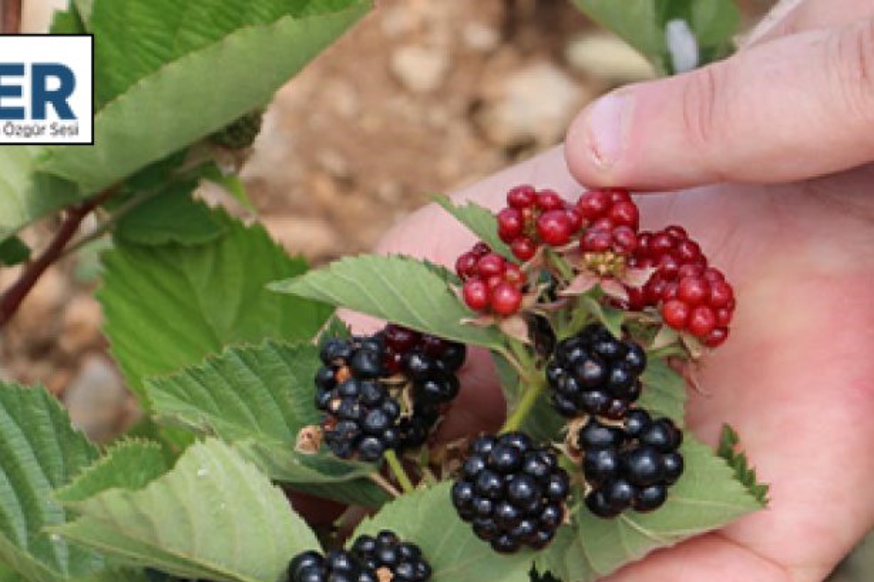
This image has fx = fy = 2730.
more distant: the point at 864,339 or the blackberry at 376,387:
point at 864,339
the point at 762,393 camera depth (millimeters):
551
camera-to-point at 373,406 distance (millimeters):
483
measured depth of the point at 686,120 (millimeters):
535
the point at 762,393 distance from the blackberry at 376,387 (millimeters):
96
est. distance the point at 686,120 to the point at 864,339 (millimeters):
62
